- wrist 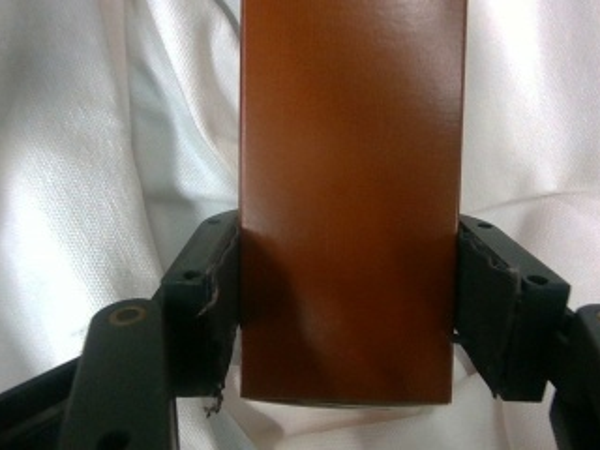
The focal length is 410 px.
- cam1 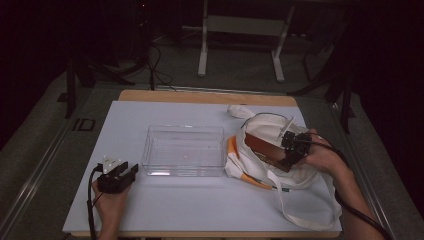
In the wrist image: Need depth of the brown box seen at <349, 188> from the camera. 9.1 cm
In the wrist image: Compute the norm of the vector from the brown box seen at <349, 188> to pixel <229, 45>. 7.9 cm
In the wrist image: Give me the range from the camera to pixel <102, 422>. 4.9 cm
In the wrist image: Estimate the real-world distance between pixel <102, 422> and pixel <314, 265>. 5.3 cm
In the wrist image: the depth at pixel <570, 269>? 14.6 cm
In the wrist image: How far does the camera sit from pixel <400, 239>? 9.1 cm
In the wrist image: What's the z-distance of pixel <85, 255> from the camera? 11.6 cm
